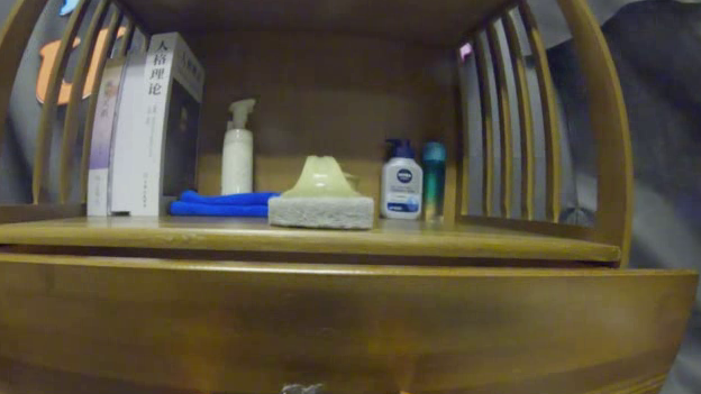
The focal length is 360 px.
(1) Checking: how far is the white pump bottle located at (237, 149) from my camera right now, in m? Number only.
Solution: 0.479
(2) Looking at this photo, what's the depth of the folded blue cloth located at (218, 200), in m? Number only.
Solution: 0.381
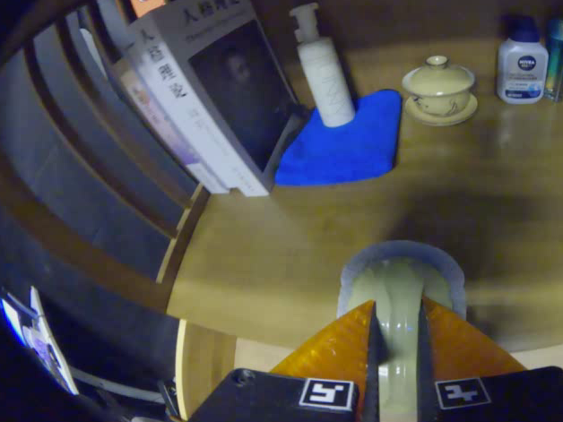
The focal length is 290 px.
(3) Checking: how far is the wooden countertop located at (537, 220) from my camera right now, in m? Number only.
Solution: 0.163
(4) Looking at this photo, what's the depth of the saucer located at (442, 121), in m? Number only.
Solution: 0.258
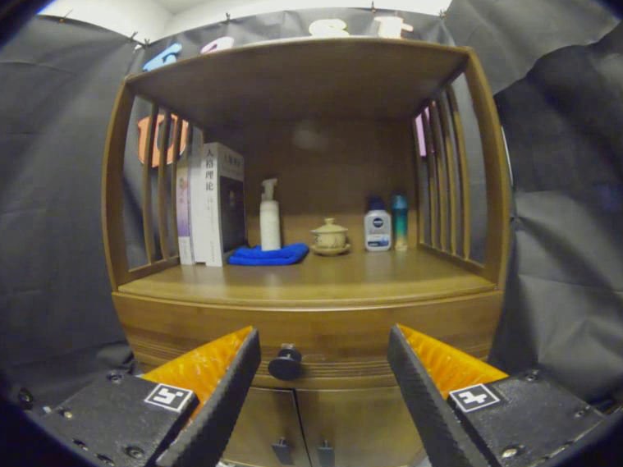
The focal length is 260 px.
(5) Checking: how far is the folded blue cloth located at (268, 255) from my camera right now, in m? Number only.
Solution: 0.475
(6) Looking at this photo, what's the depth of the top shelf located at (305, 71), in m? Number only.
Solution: 0.335
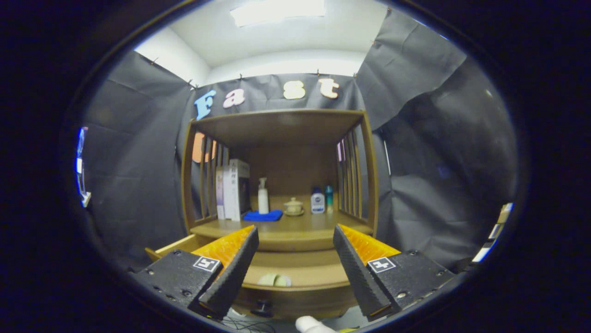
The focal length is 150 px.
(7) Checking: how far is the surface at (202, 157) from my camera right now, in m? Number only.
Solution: 0.439
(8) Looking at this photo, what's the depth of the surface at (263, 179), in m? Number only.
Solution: 0.637
